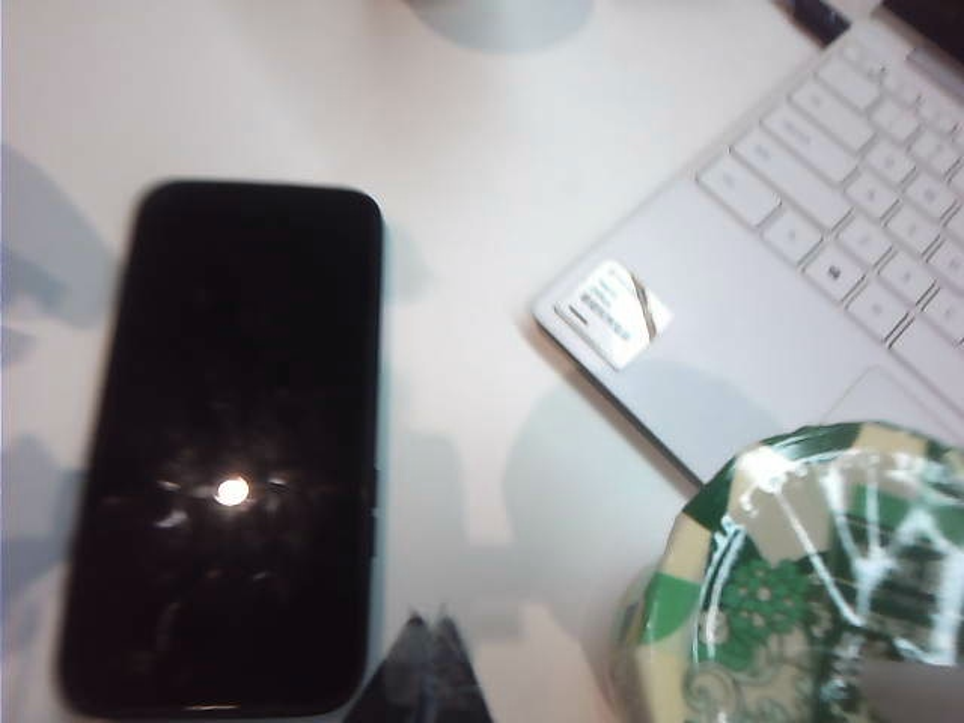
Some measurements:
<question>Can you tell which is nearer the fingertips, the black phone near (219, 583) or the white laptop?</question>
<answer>The black phone</answer>
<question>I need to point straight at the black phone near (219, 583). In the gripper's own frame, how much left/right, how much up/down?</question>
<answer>66 mm left; 68 mm down</answer>
